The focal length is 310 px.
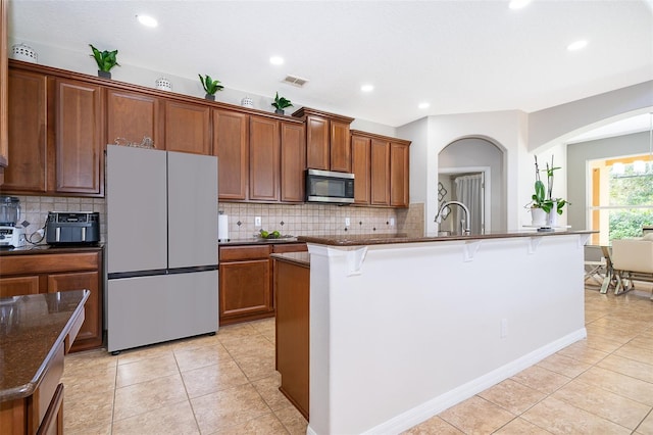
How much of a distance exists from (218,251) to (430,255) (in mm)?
2268

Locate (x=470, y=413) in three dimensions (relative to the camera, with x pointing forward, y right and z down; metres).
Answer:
(1.90, 0.89, 1.20)

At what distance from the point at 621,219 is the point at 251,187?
25.7 ft

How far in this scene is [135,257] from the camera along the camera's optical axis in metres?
2.78

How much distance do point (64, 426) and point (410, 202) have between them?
492cm

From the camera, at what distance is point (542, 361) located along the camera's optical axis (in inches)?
102

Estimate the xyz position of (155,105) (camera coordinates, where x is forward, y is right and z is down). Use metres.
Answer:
(3.23, -1.79, -1.17)

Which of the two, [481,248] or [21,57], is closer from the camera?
[481,248]

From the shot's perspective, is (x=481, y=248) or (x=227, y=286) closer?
(x=481, y=248)

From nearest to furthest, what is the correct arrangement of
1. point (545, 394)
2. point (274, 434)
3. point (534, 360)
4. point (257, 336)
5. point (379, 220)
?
point (274, 434)
point (545, 394)
point (534, 360)
point (257, 336)
point (379, 220)

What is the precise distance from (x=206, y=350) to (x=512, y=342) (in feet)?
8.52

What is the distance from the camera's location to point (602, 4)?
2.50m

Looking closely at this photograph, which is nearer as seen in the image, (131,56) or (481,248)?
(481,248)

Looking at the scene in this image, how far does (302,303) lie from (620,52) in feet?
13.7

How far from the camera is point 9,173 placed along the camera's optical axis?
2633 millimetres

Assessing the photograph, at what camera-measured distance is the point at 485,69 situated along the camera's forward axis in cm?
356

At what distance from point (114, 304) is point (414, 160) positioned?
463 centimetres

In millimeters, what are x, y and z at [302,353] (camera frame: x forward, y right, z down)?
(1809, -141, 800)

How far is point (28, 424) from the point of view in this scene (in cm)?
68

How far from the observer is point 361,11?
253 cm

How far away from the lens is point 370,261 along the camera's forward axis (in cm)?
164

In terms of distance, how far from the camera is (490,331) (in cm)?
224

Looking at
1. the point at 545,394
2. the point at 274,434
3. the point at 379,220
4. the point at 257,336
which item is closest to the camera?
the point at 274,434
